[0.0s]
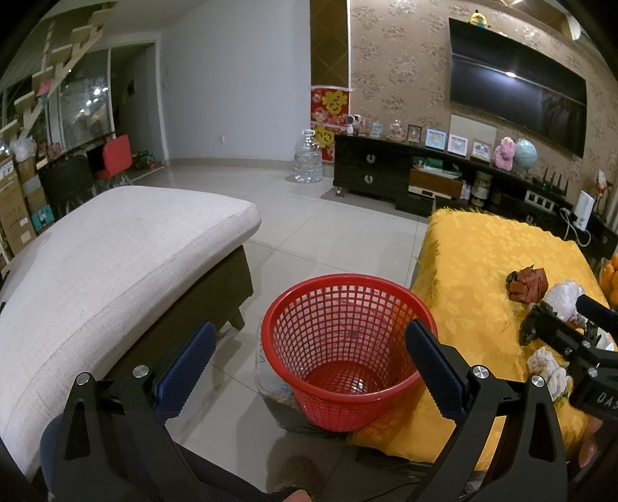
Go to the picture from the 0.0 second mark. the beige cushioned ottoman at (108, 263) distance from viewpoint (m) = 0.32
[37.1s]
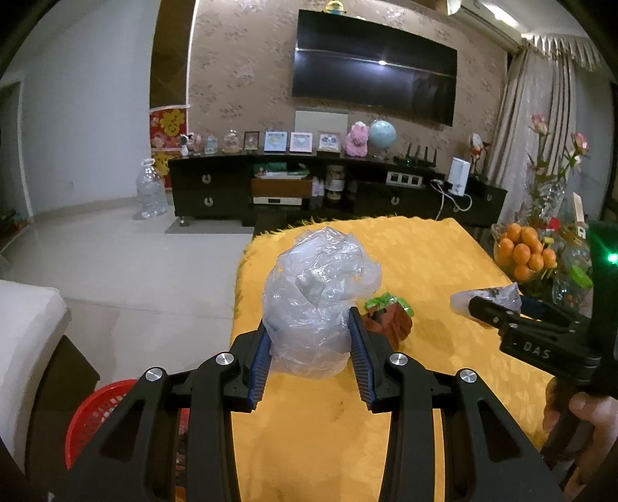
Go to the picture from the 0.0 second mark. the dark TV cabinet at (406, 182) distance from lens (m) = 1.37
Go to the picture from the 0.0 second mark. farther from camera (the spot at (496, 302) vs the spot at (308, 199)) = spot at (308, 199)
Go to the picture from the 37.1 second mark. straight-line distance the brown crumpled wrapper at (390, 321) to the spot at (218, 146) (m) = 1.40
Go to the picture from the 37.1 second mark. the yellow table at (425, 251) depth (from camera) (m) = 0.53
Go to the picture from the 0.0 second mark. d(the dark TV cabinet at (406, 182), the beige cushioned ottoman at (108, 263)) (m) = 1.51
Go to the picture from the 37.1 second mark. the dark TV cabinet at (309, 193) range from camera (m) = 1.40
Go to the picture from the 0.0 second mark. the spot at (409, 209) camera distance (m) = 1.44
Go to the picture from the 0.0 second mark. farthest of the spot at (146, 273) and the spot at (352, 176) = spot at (352, 176)
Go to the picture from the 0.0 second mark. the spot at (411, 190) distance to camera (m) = 1.41
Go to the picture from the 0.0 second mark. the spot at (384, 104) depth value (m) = 1.48
